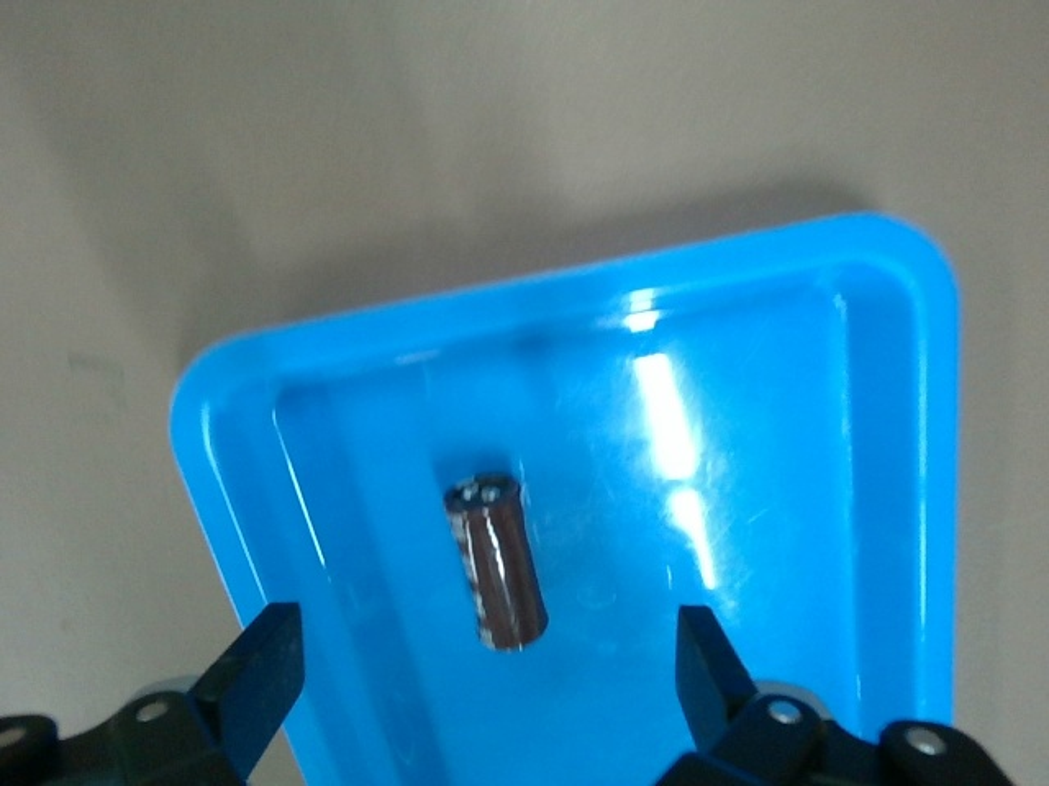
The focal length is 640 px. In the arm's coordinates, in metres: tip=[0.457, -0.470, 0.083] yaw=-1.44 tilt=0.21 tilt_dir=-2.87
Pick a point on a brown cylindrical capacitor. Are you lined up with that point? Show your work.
Brown cylindrical capacitor: at (482, 506)
Going straight down, the gripper lands at: (494, 524)
Offset right in the image ≈ -0.004 m
Offset up in the image ≈ 0.007 m
Image right, in the arm's axes = (cos(yaw), sin(yaw)) = (cos(-1.44), sin(-1.44)) = (0.130, -0.991)
Image up, in the arm's axes = (-sin(yaw), cos(yaw)) = (0.991, 0.130)
Move = offset right · image right + offset up · image up = -0.004 · (0.130, -0.991) + 0.007 · (0.991, 0.130) = (0.006, 0.005) m
Target = tip + move = (0.457, -0.470) + (0.006, 0.005) = (0.463, -0.465) m
Distance to move = √(0.006² + 0.005²) = 0.008 m
Lined up (within 0.02 m)? 0.008 < 0.02, so yes
